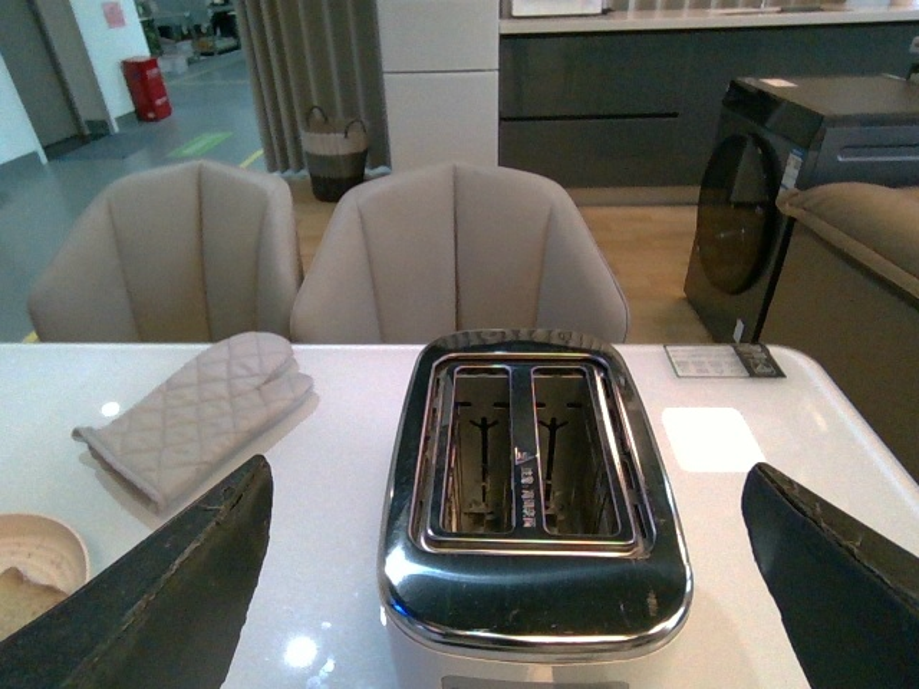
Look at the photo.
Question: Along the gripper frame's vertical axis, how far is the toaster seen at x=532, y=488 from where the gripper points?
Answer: 14.8 centimetres down.

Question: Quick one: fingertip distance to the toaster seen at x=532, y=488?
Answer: 21.5 centimetres.

